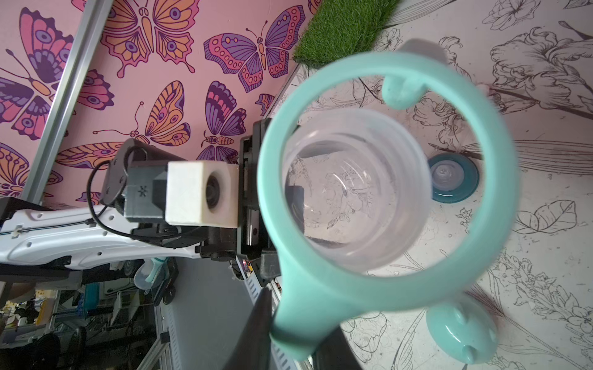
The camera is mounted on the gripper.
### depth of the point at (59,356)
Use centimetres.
The point at (59,356) sits about 152.1 cm away.

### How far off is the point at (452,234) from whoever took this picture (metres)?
It's 0.286 m away.

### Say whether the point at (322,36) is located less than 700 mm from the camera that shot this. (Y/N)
Y.

